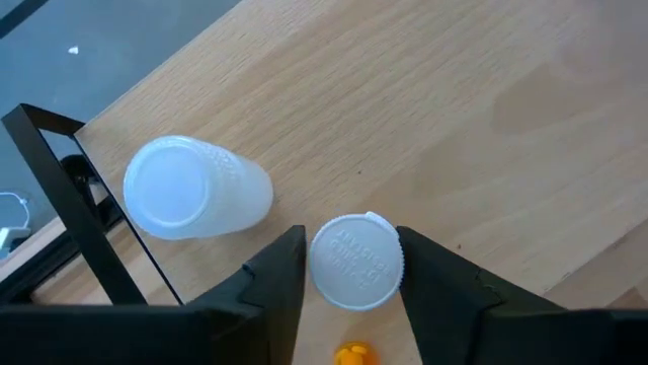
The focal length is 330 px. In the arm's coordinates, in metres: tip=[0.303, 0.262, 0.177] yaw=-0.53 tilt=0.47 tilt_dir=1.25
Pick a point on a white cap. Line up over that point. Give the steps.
White cap: at (353, 261)
Spot straight below the gripper: (356, 242)
Gap right in the picture ≈ 0.000 m
Gap up in the picture ≈ -0.004 m
Picture right, in the arm's axes = (cos(yaw), sin(yaw)) = (cos(-0.53), sin(-0.53)) = (0.863, -0.506)
Picture up, in the arm's axes = (-sin(yaw), cos(yaw)) = (0.506, 0.863)
Move = gap right × picture right + gap up × picture up = 0.000 × (0.863, -0.506) + (-0.004) × (0.506, 0.863) = (-0.002, -0.003) m
New position = tip + move = (0.303, 0.262) + (-0.002, -0.003) = (0.301, 0.259) m
Distance to move = √((-0.002)² + (-0.003)²) = 0.004 m
Lined up to begin with (within 0.02 m)? 0.004 < 0.02, so yes
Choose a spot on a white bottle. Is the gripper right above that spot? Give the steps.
White bottle: at (192, 190)
Spot straight below the gripper: (356, 242)
Gap right in the picture ≈ -0.048 m
Gap up in the picture ≈ 0.016 m
Picture right, in the arm's axes = (cos(yaw), sin(yaw)) = (cos(-0.53), sin(-0.53)) = (0.863, -0.506)
Picture up, in the arm's axes = (-sin(yaw), cos(yaw)) = (0.506, 0.863)
Move = gap right × picture right + gap up × picture up = -0.048 × (0.863, -0.506) + 0.016 × (0.506, 0.863) = (-0.033, 0.038) m
New position = tip + move = (0.303, 0.262) + (-0.033, 0.038) = (0.270, 0.300) m
Distance to move = √((-0.033)² + 0.038²) = 0.050 m
Lined up (within 0.02 m)? 0.050 ≥ 0.02, so no
